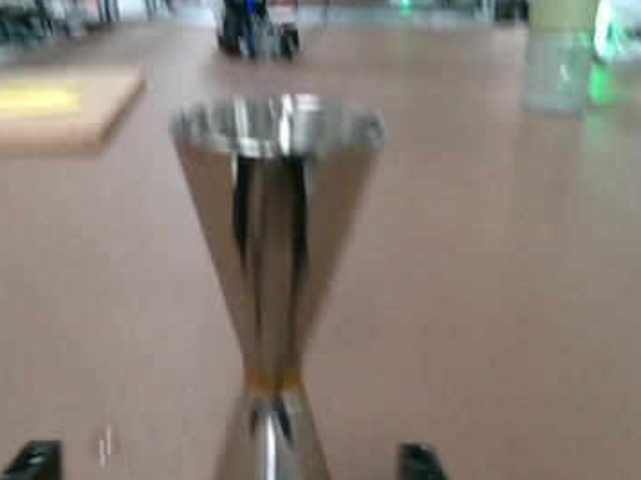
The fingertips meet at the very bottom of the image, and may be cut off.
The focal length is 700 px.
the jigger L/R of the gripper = Right
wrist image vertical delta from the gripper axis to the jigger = 71 mm up
